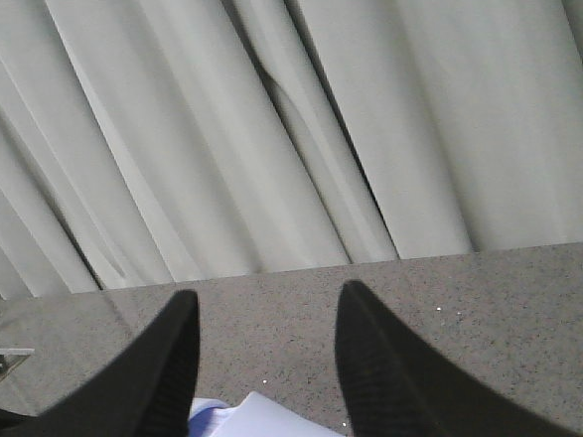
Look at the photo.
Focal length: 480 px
Input: Left/right offset of the spot seen at 256,420 with respect to the end effector? (Unit: mm)
Output: left 6 mm
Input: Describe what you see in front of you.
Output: A speckled grey-brown ledge or countertop runs in front of pale grey curtains, with blurry dark gripper fingers in the foreground and a partly visible pale lavender object at the bottom.
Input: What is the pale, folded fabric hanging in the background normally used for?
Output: Curtains are normally used to cover a window and block light or give privacy.
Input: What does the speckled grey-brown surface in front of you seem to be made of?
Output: Stone, such as granite
